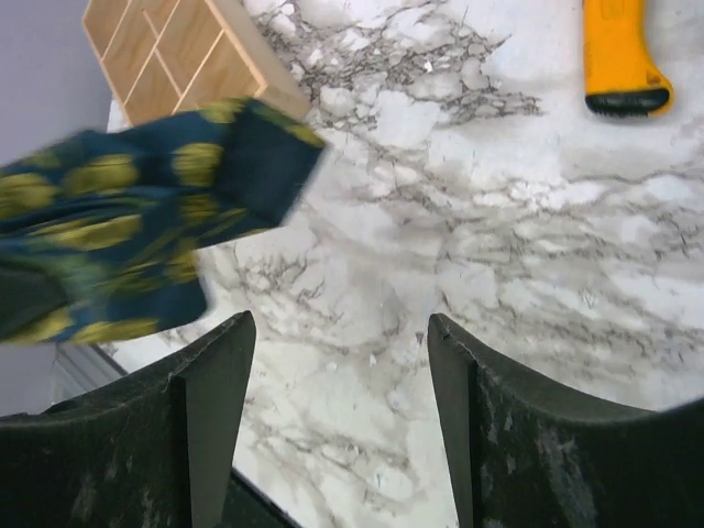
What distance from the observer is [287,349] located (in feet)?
1.281

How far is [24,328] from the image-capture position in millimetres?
162

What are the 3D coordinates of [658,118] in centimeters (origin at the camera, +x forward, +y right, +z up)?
(23.2, 16.5, 8.1)

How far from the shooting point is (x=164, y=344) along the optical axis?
50.3cm

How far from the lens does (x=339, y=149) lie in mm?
356

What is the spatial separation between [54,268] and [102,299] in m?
0.019

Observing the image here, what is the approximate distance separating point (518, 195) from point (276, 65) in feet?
0.781

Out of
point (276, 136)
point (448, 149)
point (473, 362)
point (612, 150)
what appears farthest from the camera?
point (448, 149)

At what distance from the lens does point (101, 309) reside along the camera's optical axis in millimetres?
163

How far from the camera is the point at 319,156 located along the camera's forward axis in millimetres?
222

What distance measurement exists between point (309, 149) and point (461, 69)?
0.479ft

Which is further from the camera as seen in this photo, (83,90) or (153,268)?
(83,90)

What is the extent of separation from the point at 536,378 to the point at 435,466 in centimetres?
25.4

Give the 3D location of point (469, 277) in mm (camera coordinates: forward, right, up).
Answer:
(294, 77, -7)

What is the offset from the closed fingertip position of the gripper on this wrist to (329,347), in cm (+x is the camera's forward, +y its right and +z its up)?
(21.4, -1.6, -4.8)

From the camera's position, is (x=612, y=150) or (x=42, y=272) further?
(x=612, y=150)

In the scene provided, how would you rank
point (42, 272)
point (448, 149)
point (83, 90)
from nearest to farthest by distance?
point (42, 272) < point (448, 149) < point (83, 90)

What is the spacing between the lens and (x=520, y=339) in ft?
0.903

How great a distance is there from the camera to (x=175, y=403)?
0.280ft

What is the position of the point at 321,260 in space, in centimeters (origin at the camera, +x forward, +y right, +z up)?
(36.7, -2.9, 0.6)

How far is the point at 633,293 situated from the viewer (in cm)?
24.0

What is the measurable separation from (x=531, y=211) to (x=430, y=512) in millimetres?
225

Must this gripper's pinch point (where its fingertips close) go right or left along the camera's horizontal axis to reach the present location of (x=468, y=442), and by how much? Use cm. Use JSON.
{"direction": "right", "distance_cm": 3.1}

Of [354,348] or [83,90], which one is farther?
[83,90]

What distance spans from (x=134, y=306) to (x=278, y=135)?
0.102m

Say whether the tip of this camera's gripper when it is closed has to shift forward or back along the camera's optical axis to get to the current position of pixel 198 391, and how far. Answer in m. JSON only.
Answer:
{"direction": "back", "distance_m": 0.051}

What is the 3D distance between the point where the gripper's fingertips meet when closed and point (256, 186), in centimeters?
9.2
